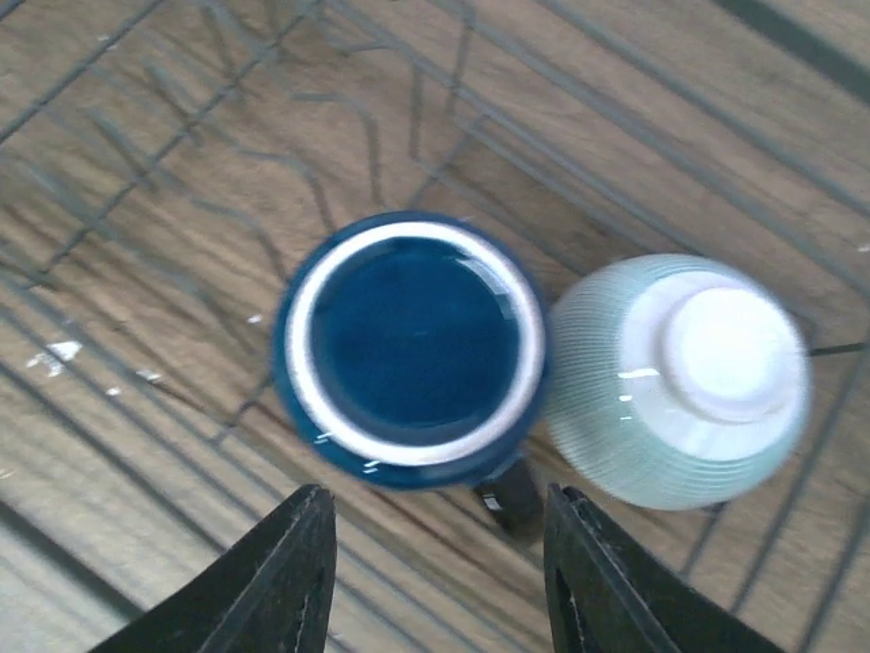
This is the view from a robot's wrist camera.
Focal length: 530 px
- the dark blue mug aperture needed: 7.7 cm
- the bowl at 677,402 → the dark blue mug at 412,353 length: 9.8 cm
